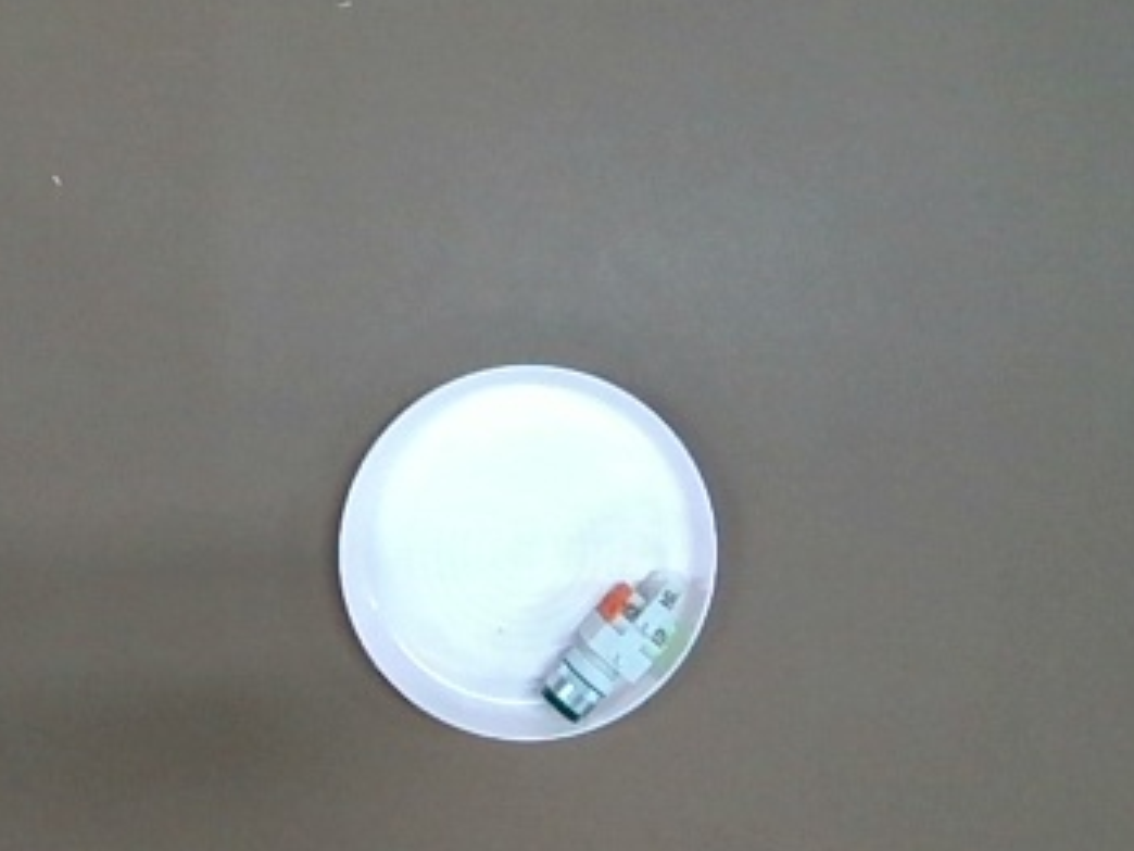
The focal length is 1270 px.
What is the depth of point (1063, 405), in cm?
62.5
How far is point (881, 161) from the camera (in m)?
0.621
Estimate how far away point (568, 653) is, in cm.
62.0
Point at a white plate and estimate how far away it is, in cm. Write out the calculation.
Position in the image: (529, 487)
Edge pixels: (340, 552), (715, 552)
Size in the image = 715 − 340 = 375 px
Actual size ≈ 18.4 cm
Distance = focal length × actual size / size in the image = 1270 × 18.4 / 375 = 62.3 cm
